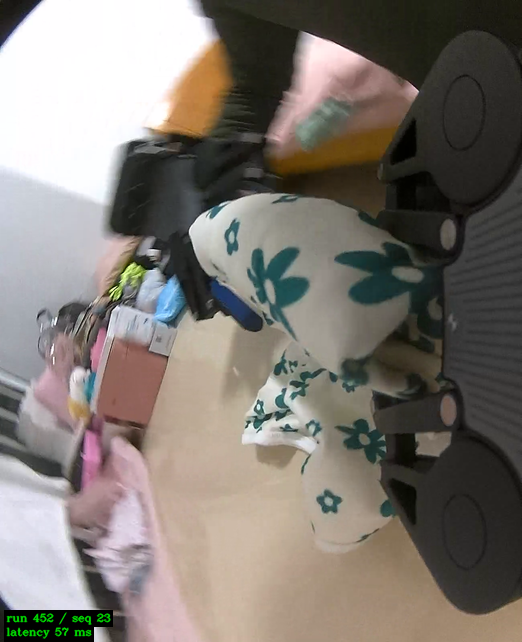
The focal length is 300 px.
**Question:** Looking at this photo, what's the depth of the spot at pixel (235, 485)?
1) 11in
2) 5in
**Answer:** 1) 11in

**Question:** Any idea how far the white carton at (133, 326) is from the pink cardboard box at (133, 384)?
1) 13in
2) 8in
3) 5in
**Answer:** 3) 5in

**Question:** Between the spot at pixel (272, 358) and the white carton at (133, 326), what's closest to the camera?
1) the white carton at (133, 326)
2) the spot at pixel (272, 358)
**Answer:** 2) the spot at pixel (272, 358)

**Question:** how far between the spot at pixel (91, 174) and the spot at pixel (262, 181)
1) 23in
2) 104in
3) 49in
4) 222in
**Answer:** 3) 49in

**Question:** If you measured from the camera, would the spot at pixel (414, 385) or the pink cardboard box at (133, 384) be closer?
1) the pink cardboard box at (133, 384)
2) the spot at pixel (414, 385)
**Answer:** 2) the spot at pixel (414, 385)

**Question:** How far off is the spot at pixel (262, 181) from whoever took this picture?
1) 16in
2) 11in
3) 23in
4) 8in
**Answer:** 4) 8in

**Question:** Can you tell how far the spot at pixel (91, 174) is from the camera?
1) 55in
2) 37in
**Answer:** 2) 37in

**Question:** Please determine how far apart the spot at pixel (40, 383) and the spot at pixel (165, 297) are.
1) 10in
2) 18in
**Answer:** 2) 18in

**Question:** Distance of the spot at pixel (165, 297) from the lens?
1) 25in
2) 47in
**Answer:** 1) 25in

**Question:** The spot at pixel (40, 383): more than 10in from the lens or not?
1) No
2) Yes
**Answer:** 2) Yes

